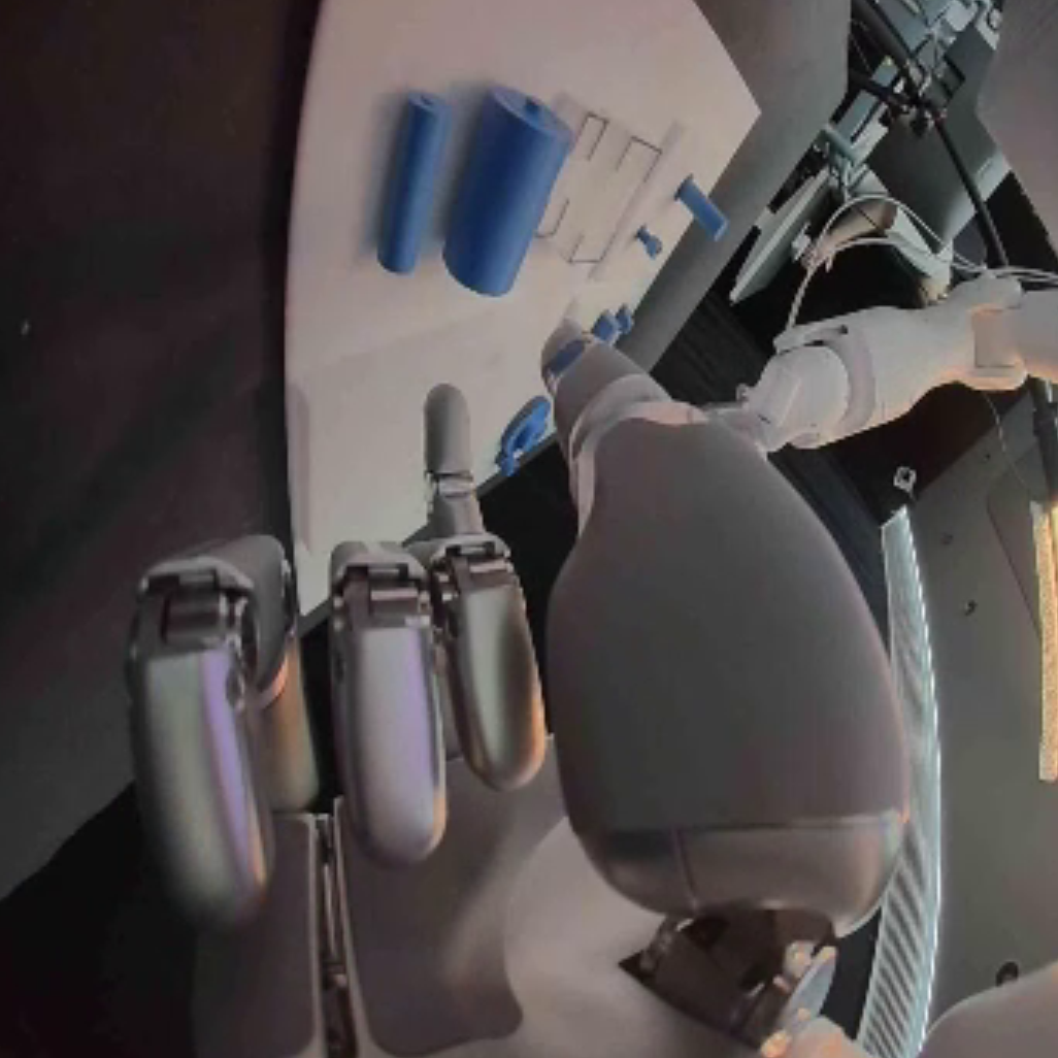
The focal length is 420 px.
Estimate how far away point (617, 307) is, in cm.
36.1
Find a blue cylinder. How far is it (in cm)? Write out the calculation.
Position in the image: (518, 153)
Endpoints: (463, 283), (537, 99)
Apparent size = sqrt((537 - 463)**2 + (283 - 99)**2) = 198 px
Physical size ~ 6.0 cm
Depth = focal length * physical size / apparent size = 420 * 6.0 / 198 = 12.7 cm
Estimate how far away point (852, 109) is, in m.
0.867
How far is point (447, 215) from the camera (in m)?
0.148
